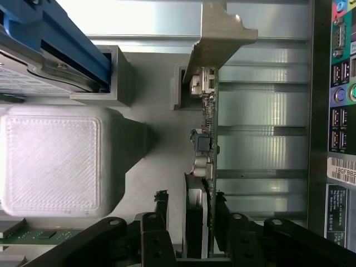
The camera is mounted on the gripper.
From this vantage point, how far off is the gpu at 206,139?
(A) 254 millimetres
(B) 1097 millimetres
(C) 527 millimetres
(D) 122 millimetres
(D)
From this vantage point, how far off is the surface at 123,48?
(A) 195 millimetres
(B) 305 millimetres
(C) 477 millimetres
(A)
From this vantage point, how far off is the surface at 335,23?
(A) 354 millimetres
(B) 173 millimetres
(B)
From this vantage point, how far off is the surface at 152,58?
(A) 43 millimetres
(B) 190 millimetres
(C) 91 millimetres
(B)
From this vantage point, how far off is the surface at 35,19?
(A) 69 millimetres
(B) 122 millimetres
(A)
From this vantage point, how far off is the surface at 138,44?
(A) 195 millimetres
(B) 136 millimetres
(A)
Estimate the distance between the camera and the surface at 194,102.
(A) 322 millimetres
(B) 179 millimetres
(C) 99 millimetres
(B)
